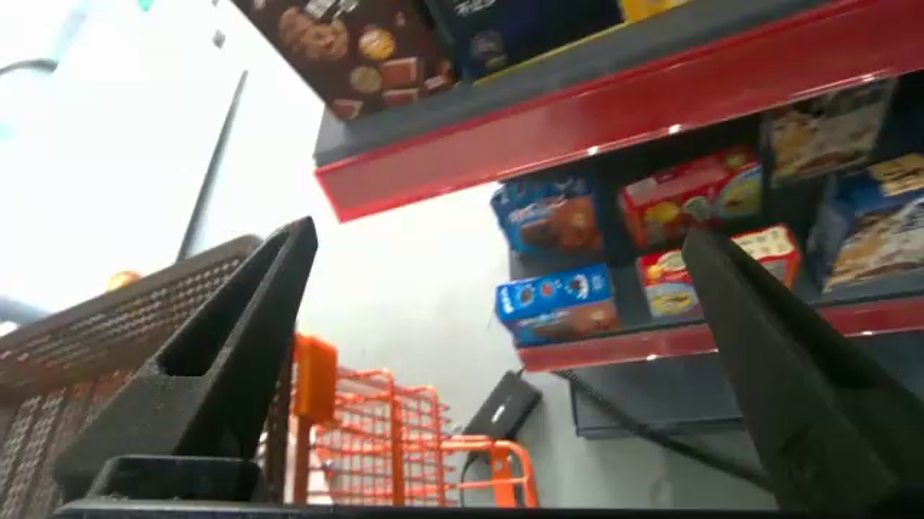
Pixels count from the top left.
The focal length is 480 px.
(1) How long is it, the blue box near 556,307 in centimeters? A rough figure will do. Number only.
Solution: 12
(2) Depth to the brown cookie box near 364,51, please. I need it in centimeters. A rough figure will do. Number only.
Solution: 24
